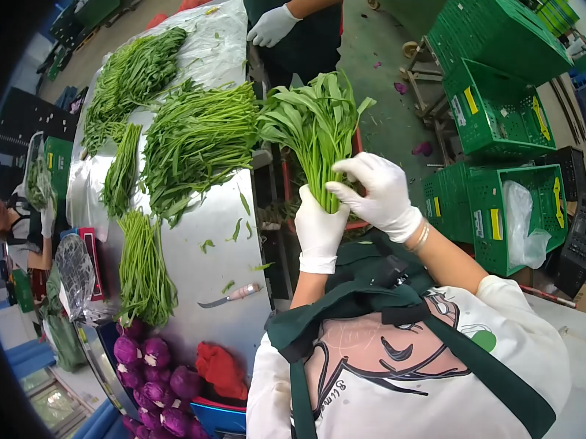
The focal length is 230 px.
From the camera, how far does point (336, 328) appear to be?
0.805ft

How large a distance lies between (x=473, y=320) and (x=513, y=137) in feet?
4.03

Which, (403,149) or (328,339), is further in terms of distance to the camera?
(403,149)

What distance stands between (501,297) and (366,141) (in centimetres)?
134.6

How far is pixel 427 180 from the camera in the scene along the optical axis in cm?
123.5

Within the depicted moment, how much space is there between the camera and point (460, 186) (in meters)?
0.84

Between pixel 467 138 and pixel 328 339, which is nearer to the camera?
pixel 328 339

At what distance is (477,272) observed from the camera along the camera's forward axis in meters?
0.26

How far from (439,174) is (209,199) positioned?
115.7 cm

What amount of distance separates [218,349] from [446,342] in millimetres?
638

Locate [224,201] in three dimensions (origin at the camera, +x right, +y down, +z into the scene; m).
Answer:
(-0.187, -0.049, 0.588)

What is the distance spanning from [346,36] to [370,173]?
1.98 m

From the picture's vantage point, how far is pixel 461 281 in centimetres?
26.4

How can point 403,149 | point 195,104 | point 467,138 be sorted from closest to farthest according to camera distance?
point 195,104 → point 467,138 → point 403,149

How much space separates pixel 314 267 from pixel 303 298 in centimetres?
5.9

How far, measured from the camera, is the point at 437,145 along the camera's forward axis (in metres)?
1.20

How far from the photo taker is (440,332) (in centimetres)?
17.6

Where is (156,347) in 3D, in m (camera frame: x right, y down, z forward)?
(-0.471, 0.413, 0.554)

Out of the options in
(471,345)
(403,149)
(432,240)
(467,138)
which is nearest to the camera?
(471,345)

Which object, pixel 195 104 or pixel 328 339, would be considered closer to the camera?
pixel 328 339

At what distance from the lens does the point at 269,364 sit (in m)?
0.28

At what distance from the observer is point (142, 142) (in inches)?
25.39

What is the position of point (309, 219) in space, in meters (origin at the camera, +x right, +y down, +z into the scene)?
(0.024, 0.000, 0.341)
